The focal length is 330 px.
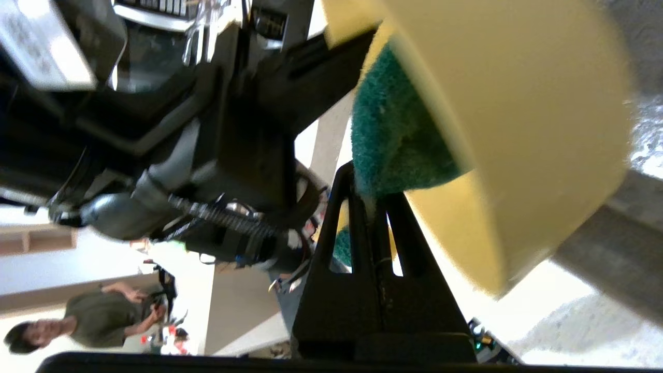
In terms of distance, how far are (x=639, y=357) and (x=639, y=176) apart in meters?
0.251

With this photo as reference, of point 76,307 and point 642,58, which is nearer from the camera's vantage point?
point 642,58

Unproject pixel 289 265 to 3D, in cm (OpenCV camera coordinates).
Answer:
(-7.8, 13.8, 59.6)

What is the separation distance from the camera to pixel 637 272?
275 mm

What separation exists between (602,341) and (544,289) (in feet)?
0.162

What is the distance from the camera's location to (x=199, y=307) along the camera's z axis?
4.729 ft

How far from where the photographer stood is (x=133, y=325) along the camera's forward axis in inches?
89.42

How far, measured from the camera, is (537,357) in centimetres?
29.0

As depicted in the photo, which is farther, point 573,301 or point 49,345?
point 49,345

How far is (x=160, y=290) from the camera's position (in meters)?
2.545

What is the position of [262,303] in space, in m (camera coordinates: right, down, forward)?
(-0.418, 0.681, 1.964)

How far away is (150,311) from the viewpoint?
2.323 m

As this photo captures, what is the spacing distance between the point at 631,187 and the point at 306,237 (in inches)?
18.99

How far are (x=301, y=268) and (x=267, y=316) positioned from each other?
4.737 ft

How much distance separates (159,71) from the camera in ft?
3.573

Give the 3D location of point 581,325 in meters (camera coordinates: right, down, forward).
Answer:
(0.197, 0.108, 0.261)

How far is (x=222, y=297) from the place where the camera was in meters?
1.915

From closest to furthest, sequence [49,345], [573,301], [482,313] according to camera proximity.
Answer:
[573,301] < [482,313] < [49,345]

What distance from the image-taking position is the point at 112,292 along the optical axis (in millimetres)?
2387

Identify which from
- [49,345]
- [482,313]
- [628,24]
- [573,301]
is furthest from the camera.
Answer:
[49,345]

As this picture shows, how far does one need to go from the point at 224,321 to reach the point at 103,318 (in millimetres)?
1109

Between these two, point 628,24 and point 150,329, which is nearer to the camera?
point 628,24

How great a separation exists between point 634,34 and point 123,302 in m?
2.867
